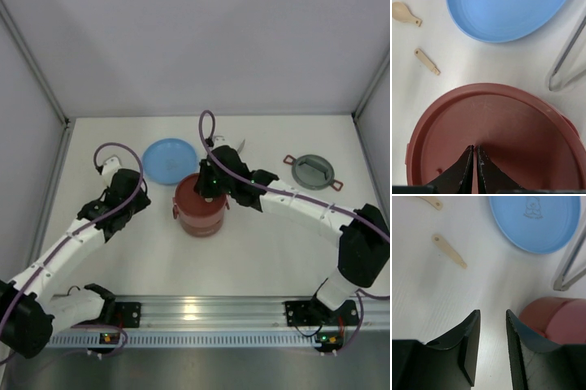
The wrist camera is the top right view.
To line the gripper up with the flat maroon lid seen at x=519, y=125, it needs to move 3.2 cm to the right.
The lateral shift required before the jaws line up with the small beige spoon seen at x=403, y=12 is 14.2 cm to the left.
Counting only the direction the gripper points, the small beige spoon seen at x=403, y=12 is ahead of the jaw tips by 32.7 cm.
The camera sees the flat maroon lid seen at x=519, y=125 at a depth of 13.5 cm.
